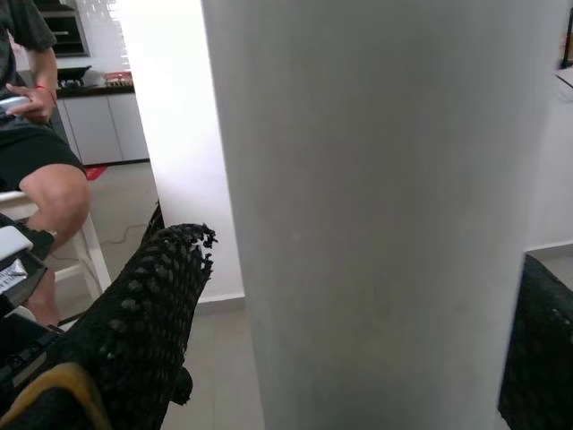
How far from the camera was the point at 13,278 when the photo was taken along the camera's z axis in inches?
6.73

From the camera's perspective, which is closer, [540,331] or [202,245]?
[540,331]

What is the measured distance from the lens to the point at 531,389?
6.3cm

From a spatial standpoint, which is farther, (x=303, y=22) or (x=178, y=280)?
(x=178, y=280)

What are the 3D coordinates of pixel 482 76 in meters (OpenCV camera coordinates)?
(0.027, -0.019, 0.051)

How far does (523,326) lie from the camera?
6.5 centimetres

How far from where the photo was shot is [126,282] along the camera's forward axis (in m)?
0.069

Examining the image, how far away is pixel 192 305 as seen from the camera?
83mm

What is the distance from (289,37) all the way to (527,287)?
0.062 meters

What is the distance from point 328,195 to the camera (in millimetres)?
53

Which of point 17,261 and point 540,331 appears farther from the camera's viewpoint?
point 17,261

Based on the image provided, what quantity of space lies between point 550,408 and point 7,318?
0.765ft

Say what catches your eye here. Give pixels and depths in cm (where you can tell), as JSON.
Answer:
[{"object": "leg", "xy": [376, 207], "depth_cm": 5.7}, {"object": "seated person", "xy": [36, 135]}]

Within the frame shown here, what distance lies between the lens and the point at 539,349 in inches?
2.42

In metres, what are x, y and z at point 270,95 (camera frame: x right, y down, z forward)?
(-0.003, -0.020, 0.064)

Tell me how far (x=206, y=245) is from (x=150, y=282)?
2.3cm

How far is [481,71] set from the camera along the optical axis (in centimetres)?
5.0

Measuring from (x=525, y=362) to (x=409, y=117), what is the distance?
4.8cm
